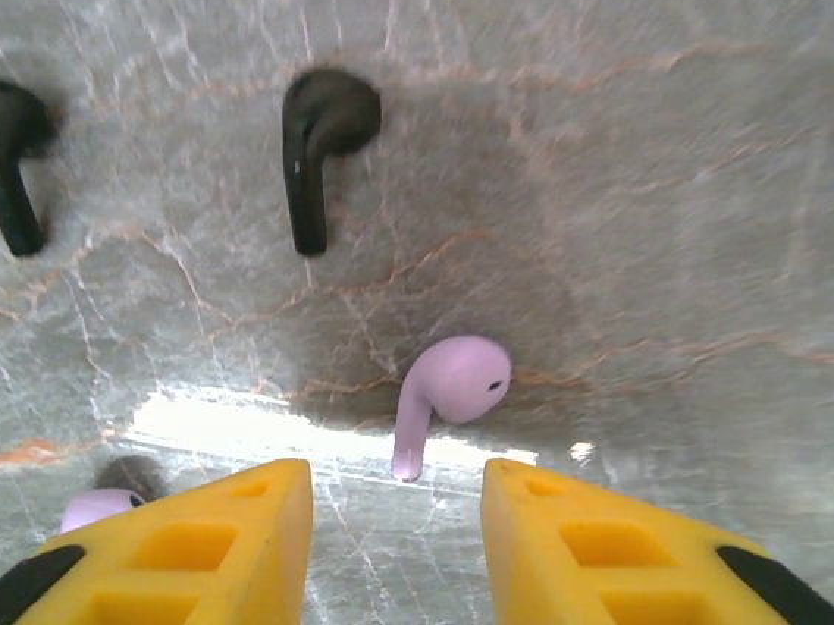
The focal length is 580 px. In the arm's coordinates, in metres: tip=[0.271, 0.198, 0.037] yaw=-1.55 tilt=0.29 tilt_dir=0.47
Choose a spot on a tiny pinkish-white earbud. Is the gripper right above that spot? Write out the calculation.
Tiny pinkish-white earbud: at (458, 376)
Spot straight below the gripper: (409, 432)
Error right in the image ≈ 0.009 m
Error up in the image ≈ 0.014 m
Image right, in the arm's axes = (cos(yaw), sin(yaw)) = (cos(-1.55), sin(-1.55)) = (0.021, -1.000)
Image up, in the arm's axes = (-sin(yaw), cos(yaw)) = (1.000, 0.021)
Move = error right × image right + error up × image up = 0.009 × (0.021, -1.000) + 0.014 × (1.000, 0.021) = (0.014, -0.009) m
New position = tip + move = (0.271, 0.198) + (0.014, -0.009) = (0.285, 0.189) m
Length of the move = √(0.014² + (-0.009)²) = 0.017 m
Lined up (within 0.02 m)? 0.017 < 0.02, so yes
